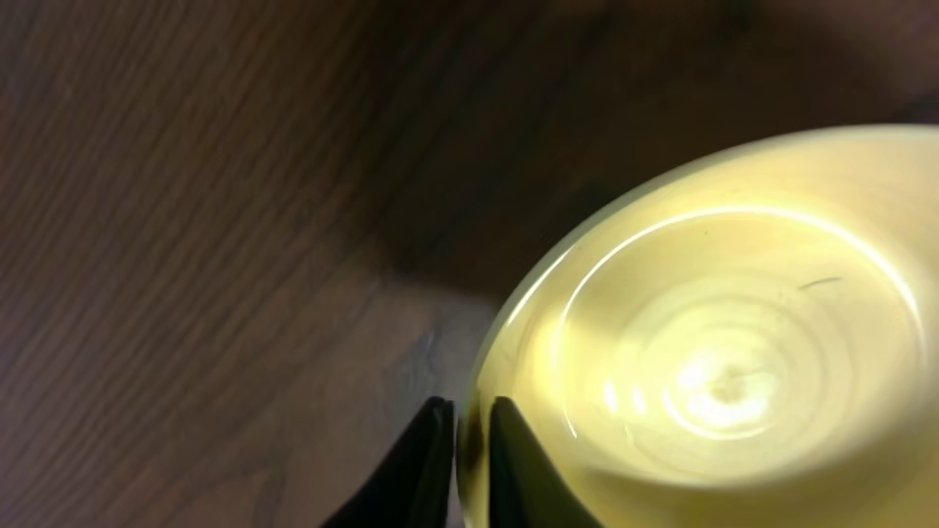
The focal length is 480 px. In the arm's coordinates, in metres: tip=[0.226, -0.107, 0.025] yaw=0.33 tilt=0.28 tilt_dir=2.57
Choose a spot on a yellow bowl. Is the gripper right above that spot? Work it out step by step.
Yellow bowl: at (709, 357)
Going straight down, the gripper lands at: (489, 360)
Offset right in the picture ≈ 0.054 m
Offset up in the picture ≈ 0.008 m
Picture right, in the arm's axes = (cos(yaw), sin(yaw)) = (cos(0.33), sin(0.33)) = (0.946, 0.324)
Picture up, in the arm's axes = (-sin(yaw), cos(yaw)) = (-0.324, 0.946)
Move = offset right × picture right + offset up × picture up = 0.054 × (0.946, 0.324) + 0.008 × (-0.324, 0.946) = (0.048, 0.025) m
Goal = tip + move = (0.226, -0.107) + (0.048, 0.025) = (0.274, -0.082) m
Distance to move = √(0.048² + 0.025²) = 0.054 m
Lined up (within 0.02 m)? 0.054 ≥ 0.02, so no
